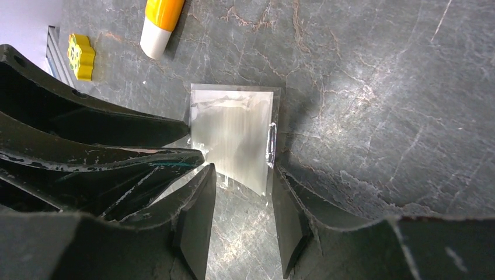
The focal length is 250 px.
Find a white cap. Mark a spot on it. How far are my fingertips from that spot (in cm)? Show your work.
Where the fingertips would meet: pixel (243, 169), depth ≈ 15.0 cm
White cap: pixel (155, 36), depth ≈ 20.9 cm
Forward = object depth - fingertip depth = 20.9 - 15.0 = 5.9 cm
Right of the fingertips ≈ -7.4 cm
Down from the fingertips ≈ -10.4 cm
Distance = √(forward² + right² + down²) = √(5.9² + (-7.4)² + (-10.4)²) = 14.1 cm
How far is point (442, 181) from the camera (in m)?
0.098
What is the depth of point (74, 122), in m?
0.159
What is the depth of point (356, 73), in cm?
11.8
